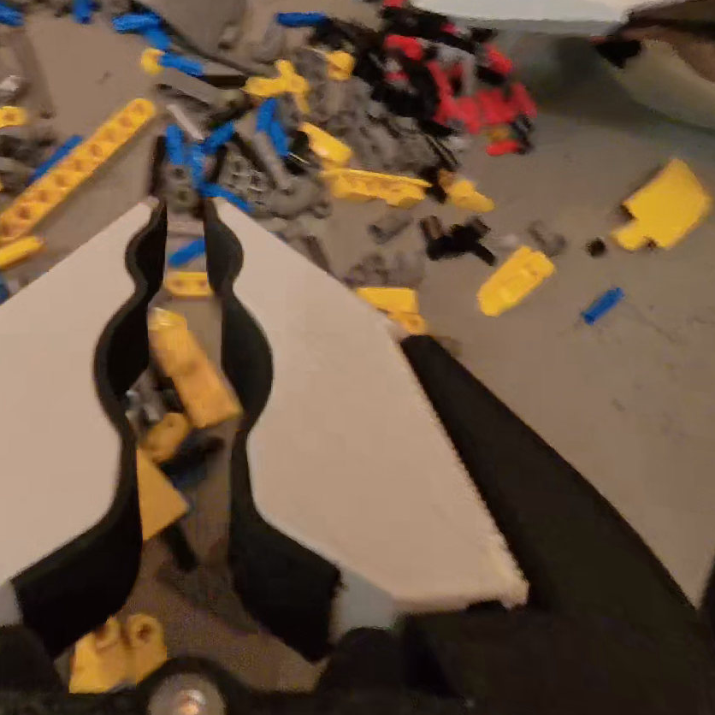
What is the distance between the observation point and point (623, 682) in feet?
0.226

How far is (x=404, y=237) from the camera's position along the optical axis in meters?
0.267

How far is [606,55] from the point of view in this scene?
37.1 cm

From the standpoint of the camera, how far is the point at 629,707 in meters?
0.067

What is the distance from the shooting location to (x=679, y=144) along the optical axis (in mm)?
381

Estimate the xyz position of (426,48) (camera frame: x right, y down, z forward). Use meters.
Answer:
(0.025, -0.134, 0.296)

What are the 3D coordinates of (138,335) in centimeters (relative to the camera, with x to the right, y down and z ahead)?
(-3.4, -0.4, 10.0)

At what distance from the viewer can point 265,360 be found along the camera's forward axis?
95 millimetres

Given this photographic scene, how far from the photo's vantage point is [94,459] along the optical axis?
74mm

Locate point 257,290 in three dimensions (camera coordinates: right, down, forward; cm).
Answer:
(-1.7, -1.1, 10.4)

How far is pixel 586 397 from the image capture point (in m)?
0.296

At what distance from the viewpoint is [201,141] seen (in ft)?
0.721
